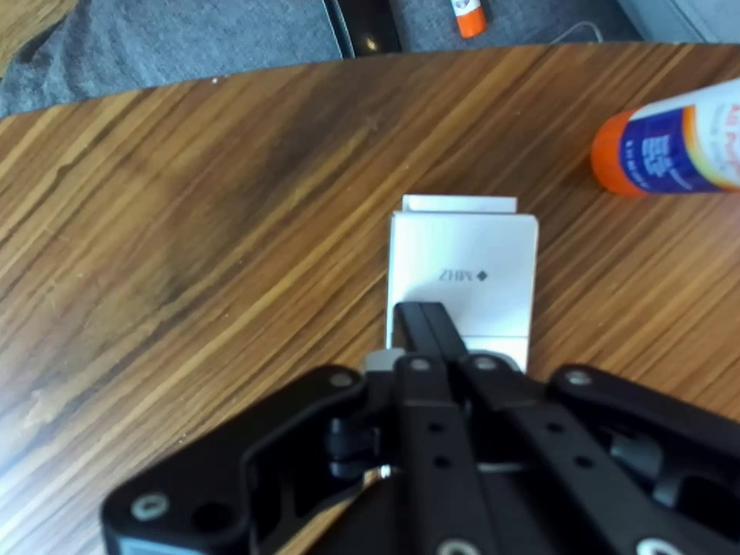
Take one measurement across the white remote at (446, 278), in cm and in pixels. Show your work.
True size ≈ 4.4 cm
Edge pixels: (387, 274), (534, 285)
Apparent size = sqrt((534 - 387)^2 + (285 - 274)^2) = 147 px
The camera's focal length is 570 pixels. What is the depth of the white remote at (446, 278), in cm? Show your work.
Distance = focal length * true size / apparent size = 570 * 4.4 / 147 = 17.1 cm
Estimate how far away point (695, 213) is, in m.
0.184
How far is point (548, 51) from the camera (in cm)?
17.6
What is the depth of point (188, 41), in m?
0.620
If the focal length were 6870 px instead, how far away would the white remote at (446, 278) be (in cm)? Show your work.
Distance = focal length * true size / apparent size = 6870 * 4.4 / 147 = 205.6 cm
